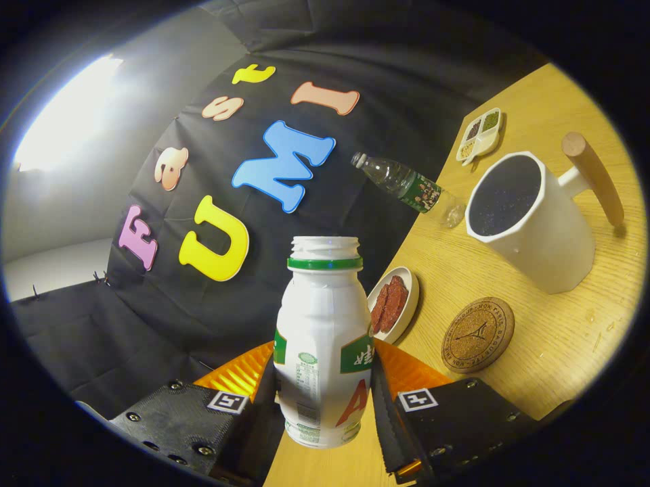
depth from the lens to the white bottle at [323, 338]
About 9.3 centimeters.
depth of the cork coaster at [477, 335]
About 17.0 centimeters.
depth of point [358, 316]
About 10.3 centimeters.
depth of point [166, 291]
About 83.6 centimeters.
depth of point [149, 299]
About 84.2 centimeters.
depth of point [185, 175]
About 82.7 centimeters.
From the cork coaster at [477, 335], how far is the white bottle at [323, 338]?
It comes to 18.5 centimeters.
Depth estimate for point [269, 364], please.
Roughly 10.4 centimeters.
